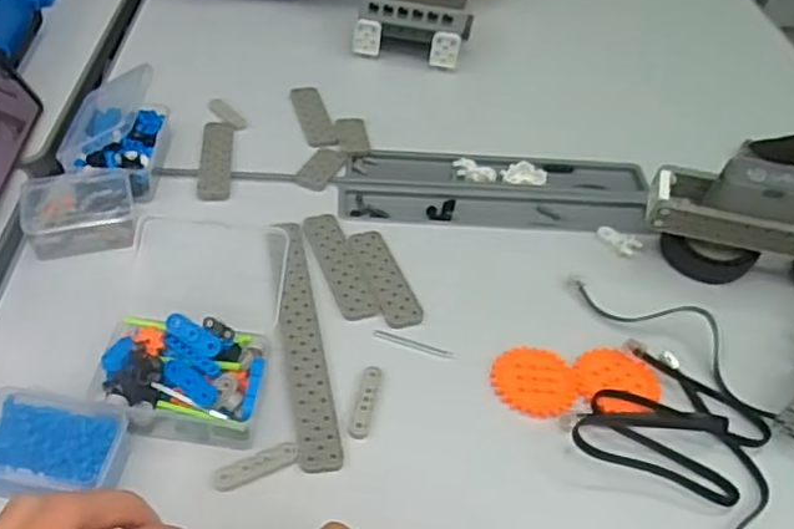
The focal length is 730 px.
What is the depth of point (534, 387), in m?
0.447
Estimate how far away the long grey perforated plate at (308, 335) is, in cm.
46.9
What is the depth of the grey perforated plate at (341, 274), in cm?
51.4
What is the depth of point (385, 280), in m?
0.503
